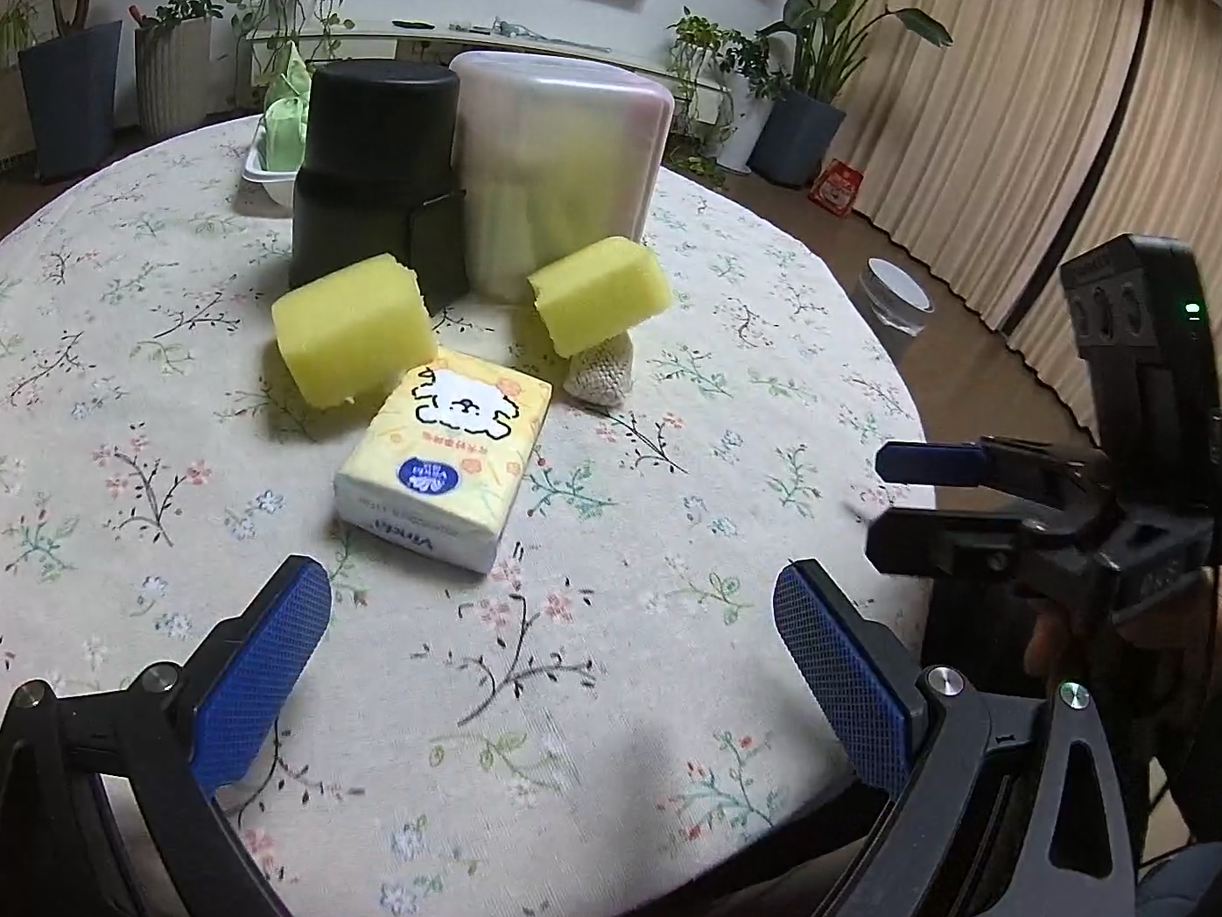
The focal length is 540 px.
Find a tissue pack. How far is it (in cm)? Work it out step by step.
Location: (433, 472)
Edge pixels: (368, 428), (521, 480)
Span in pixels = √((521 − 368)² + (480 − 428)²) = 162 px
Real span ≈ 5.2 cm
Distance = focal length × real span / span in pixels = 540 × 5.2 / 162 = 17.3 cm
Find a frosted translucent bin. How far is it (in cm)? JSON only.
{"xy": [560, 144], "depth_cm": 22.9}
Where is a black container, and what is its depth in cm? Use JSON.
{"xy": [375, 184], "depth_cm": 21.1}
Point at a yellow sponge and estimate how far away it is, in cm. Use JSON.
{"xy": [351, 330], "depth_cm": 18.1}
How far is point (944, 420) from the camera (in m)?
1.291
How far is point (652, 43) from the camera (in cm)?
207.7
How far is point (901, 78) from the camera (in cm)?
204.8
